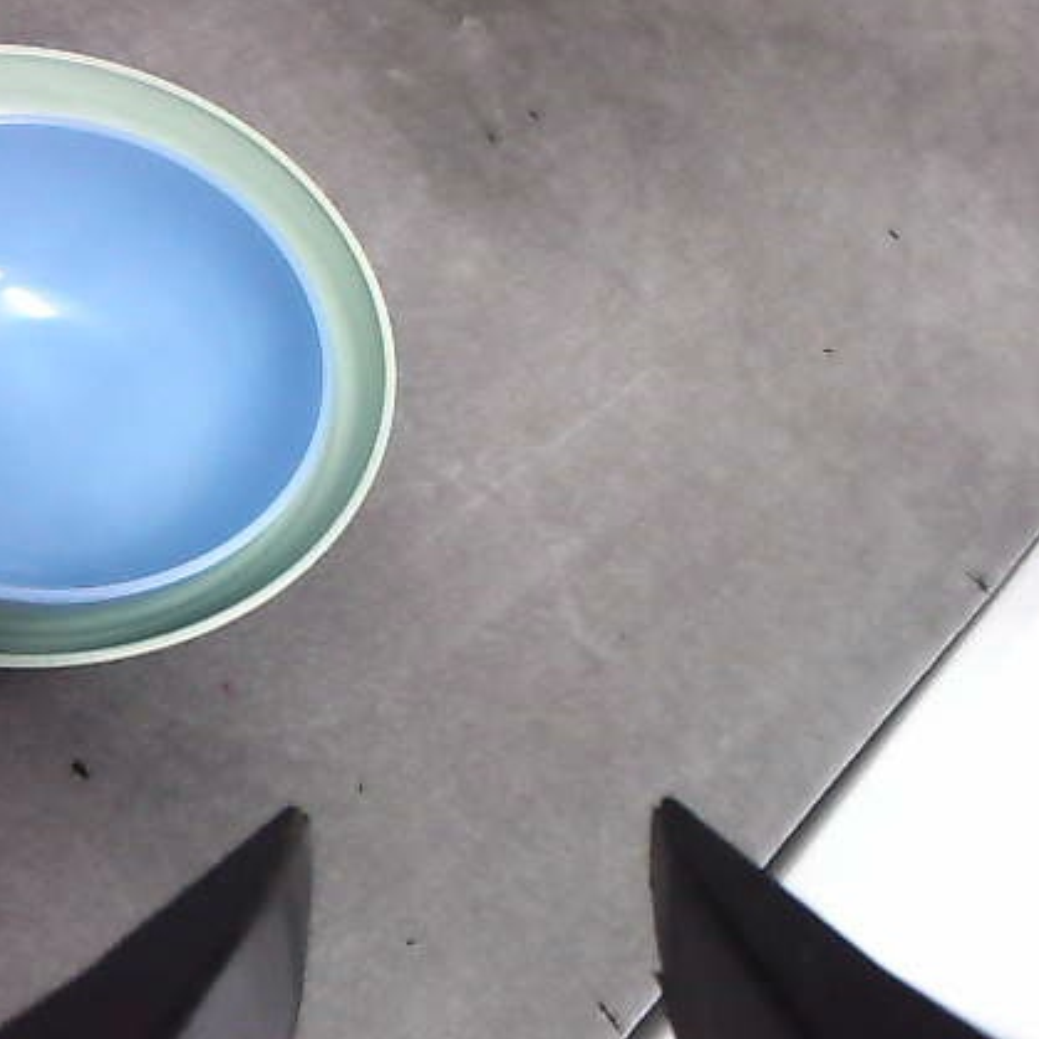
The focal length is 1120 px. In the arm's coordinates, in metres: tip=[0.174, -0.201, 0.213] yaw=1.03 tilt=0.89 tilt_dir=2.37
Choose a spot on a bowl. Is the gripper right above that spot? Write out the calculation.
Bowl: at (33, 353)
Going straight down, the gripper lands at: (281, 1034)
Offset right in the picture ≈ -0.089 m
Offset up in the picture ≈ 0.180 m
Picture right, in the arm's axes = (cos(yaw), sin(yaw)) = (cos(1.03), sin(1.03)) = (0.515, 0.857)
Picture up, in the arm's axes = (-sin(yaw), cos(yaw)) = (-0.857, 0.515)
Move = offset right * picture right + offset up * picture up = -0.089 * (0.515, 0.857) + 0.180 * (-0.857, 0.515) = (-0.200, 0.016) m
Goal = tip + move = (0.174, -0.201) + (-0.200, 0.016) = (-0.026, -0.185) m
Length of the move = sqrt((-0.200)^2 + 0.016^2) = 0.201 m
Lined up (within 0.02 m)? 0.201 >= 0.02, so no
